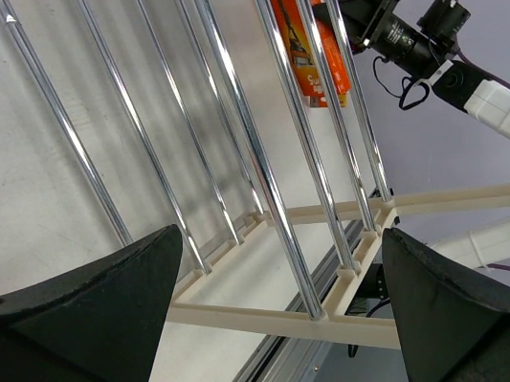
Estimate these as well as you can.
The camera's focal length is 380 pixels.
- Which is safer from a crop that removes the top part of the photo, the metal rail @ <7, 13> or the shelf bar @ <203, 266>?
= the shelf bar
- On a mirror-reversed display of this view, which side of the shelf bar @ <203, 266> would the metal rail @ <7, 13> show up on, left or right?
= right
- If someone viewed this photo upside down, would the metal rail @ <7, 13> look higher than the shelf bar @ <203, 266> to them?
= no
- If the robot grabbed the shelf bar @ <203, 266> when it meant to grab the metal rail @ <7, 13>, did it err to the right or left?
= right
